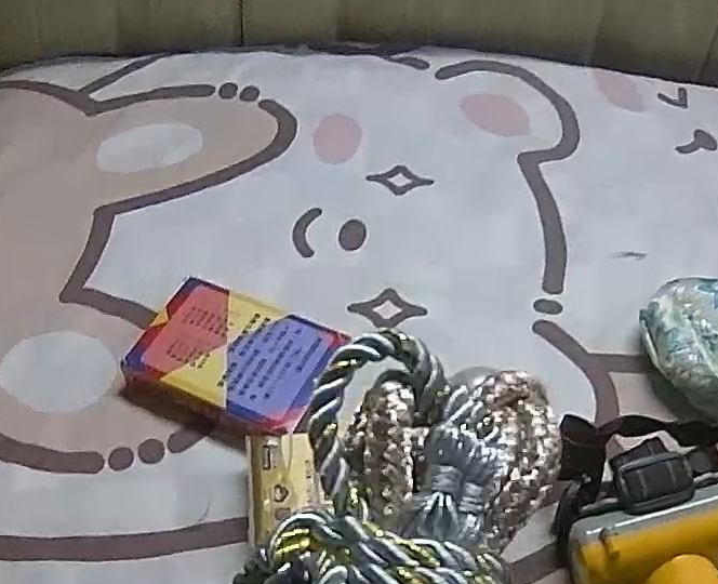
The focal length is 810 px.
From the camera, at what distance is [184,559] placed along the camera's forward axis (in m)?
0.325

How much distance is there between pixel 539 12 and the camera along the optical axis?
1.933ft

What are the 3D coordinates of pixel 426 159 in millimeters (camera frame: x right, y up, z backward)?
(42, 87, -526)

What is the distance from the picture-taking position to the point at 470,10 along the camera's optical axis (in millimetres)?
592

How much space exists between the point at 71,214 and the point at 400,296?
20.4 centimetres

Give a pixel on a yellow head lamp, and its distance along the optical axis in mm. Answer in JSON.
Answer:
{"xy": [675, 553], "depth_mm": 308}

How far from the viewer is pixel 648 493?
32.2 cm

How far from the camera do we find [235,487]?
13.94 inches

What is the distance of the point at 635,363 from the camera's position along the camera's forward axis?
1.395ft

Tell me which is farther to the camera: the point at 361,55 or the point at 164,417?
the point at 361,55

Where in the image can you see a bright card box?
(233, 362)

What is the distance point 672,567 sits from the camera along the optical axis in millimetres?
301

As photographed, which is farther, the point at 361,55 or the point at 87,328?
the point at 361,55

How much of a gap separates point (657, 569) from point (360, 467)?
0.214m

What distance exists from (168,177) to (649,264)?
299 millimetres

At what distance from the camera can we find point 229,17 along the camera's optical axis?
60.1 centimetres

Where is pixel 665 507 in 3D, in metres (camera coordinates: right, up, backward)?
(0.129, -0.088, -0.318)

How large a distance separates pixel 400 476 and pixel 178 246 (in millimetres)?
339

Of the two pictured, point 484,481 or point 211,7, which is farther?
point 211,7

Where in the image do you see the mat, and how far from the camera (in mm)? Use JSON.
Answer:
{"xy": [467, 249], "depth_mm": 473}
